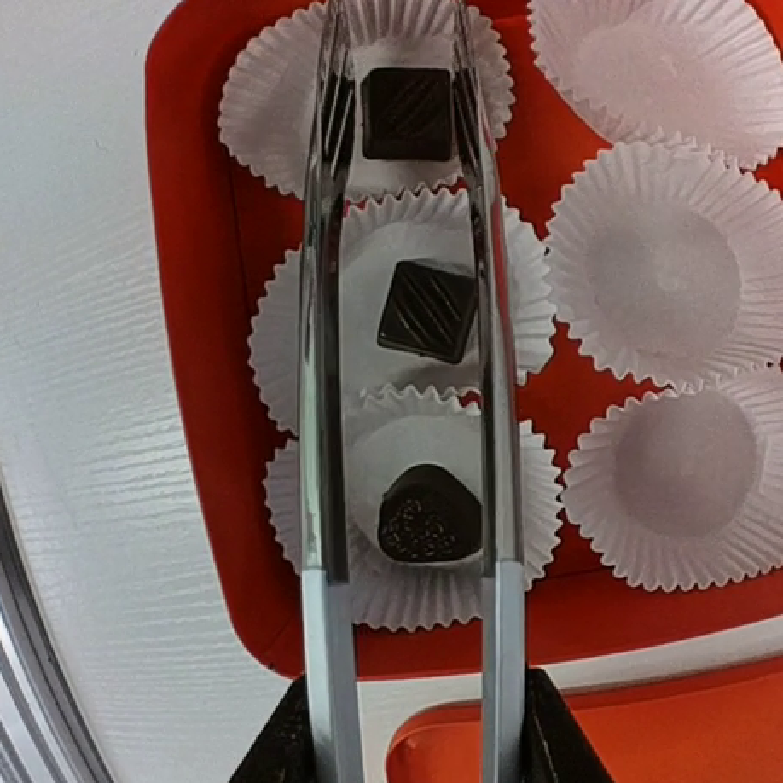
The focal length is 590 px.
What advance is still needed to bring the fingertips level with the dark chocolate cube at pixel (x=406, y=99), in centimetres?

about 12.0cm

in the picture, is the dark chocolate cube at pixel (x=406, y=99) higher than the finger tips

yes

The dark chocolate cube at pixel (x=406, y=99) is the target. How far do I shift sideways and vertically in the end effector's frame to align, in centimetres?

0.2cm to the left; 9.8cm up

